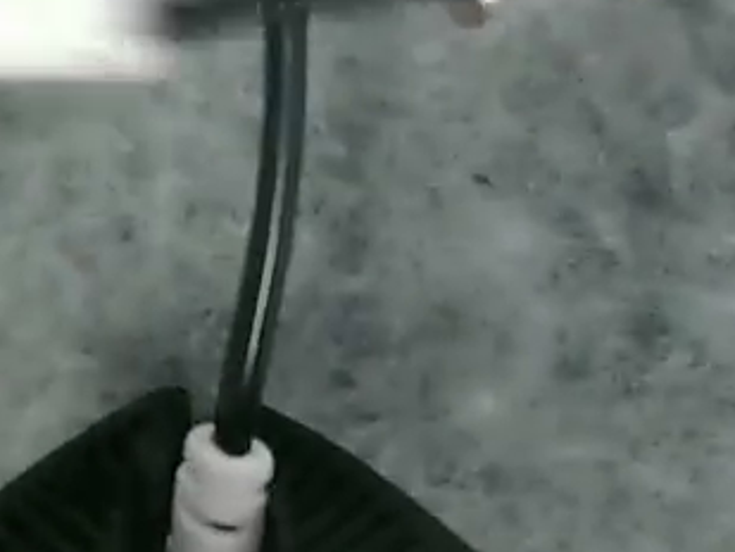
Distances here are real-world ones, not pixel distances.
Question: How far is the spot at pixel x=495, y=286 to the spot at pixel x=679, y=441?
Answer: Approx. 0.034m.

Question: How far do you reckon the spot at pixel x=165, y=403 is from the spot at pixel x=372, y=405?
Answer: Approx. 0.026m.

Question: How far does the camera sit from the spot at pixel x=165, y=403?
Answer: Approx. 0.118m.

